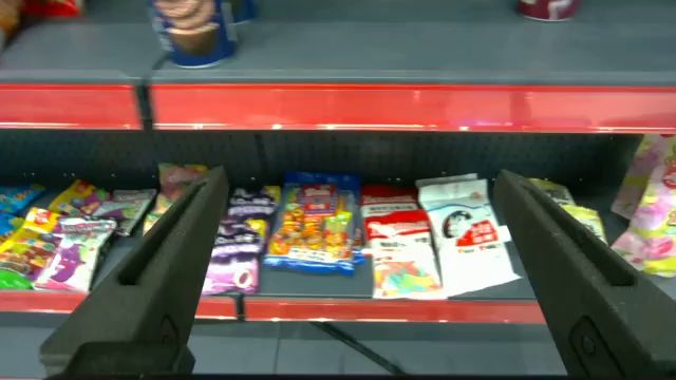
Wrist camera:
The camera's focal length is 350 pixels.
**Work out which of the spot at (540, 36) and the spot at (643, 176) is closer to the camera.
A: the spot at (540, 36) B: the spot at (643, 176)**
A

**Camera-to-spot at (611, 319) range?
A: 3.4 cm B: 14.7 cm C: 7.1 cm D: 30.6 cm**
C

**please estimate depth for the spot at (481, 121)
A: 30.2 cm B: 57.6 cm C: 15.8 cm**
A

